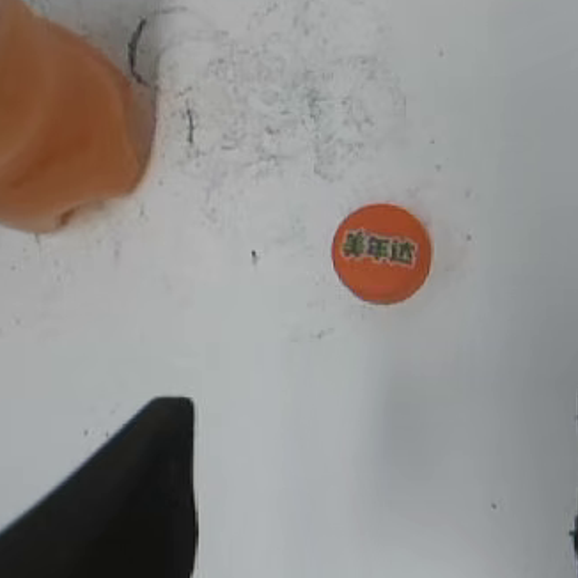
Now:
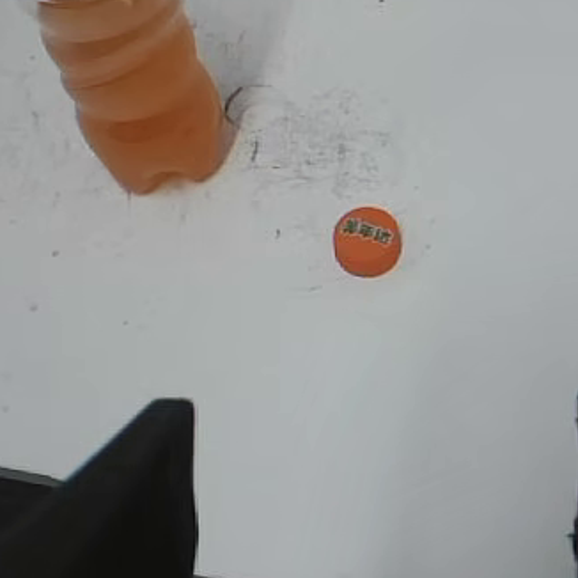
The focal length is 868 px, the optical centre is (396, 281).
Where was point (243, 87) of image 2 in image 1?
[147, 19]
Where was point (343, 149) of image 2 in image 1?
[314, 98]
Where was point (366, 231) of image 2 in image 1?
[377, 248]
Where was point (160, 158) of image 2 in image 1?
[58, 194]
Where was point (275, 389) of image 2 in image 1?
[304, 496]
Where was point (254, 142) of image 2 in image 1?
[186, 112]
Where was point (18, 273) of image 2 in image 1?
out of view
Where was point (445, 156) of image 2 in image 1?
[465, 80]
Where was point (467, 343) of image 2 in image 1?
[548, 382]
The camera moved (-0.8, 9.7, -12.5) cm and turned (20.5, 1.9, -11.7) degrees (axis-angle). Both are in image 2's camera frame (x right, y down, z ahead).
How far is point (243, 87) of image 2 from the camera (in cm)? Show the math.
Match in image 1: (147, 19)
Lens distortion: small
Corrected for the turn = (147, 19) rotated by (-20.5, -1.9, 11.7) degrees = (154, 289)
Shift in y = 289 - 87 = 202 px
Pixels from centre = 289 - 281 = 8 px
Depth = (focal length * move down - pixels from centre * move ahead) / shift = (868 * 9.7 - 8 * (-12.5)) / 202 = (8419.6 - (-100)) / 202 = 8519.6 / 202 = 42.2 cm
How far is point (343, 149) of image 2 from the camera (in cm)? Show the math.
Match in image 1: (314, 98)
Lens distortion: small
Corrected for the turn = (314, 98) rotated by (-20.5, -1.9, 11.7) degrees = (293, 394)
Shift in y = 394 - 149 = 245 px
Pixels from centre = 394 - 281 = 113 px
Depth = (focal length * move down - pixels from centre * move ahead) / shift = (868 * 9.7 - 113 * (-12.5)) / 245 = (8419.6 - (-1412.5)) / 245 = 9832.1 / 245 = 40.1 cm
